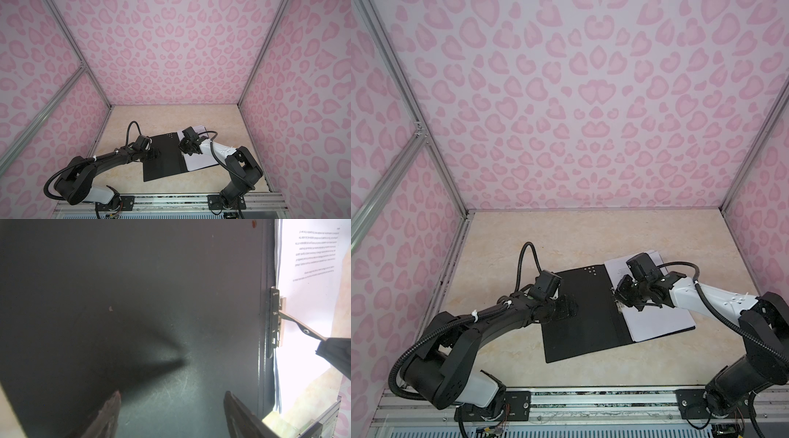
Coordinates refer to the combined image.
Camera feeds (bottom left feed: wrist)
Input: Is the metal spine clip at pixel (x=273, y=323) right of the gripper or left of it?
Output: Right.
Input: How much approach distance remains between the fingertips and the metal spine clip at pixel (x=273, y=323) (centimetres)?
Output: 9.3 centimetres.
